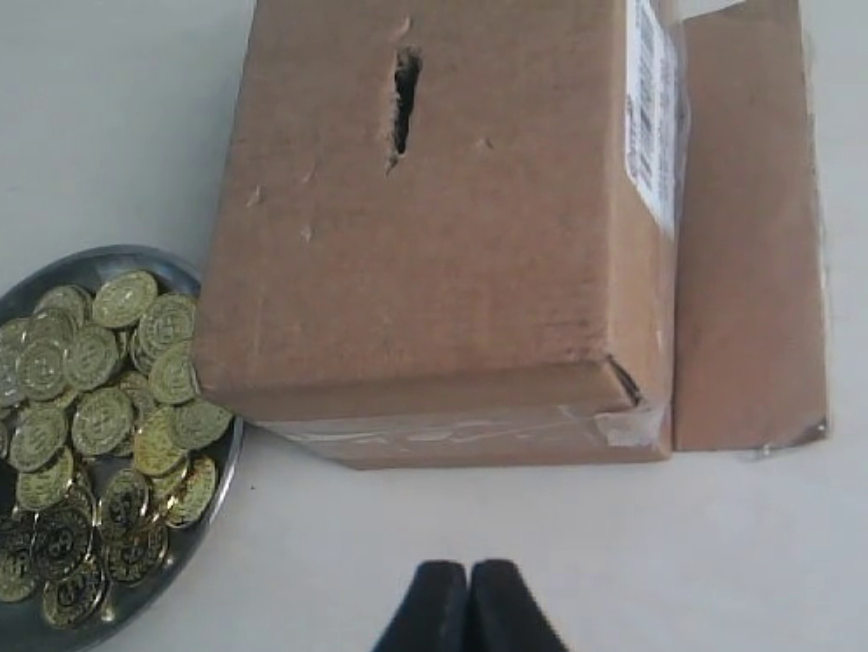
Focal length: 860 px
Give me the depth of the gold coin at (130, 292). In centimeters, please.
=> That's 42.9 cm.
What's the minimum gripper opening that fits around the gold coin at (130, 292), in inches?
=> I'd put it at 1.4 in.
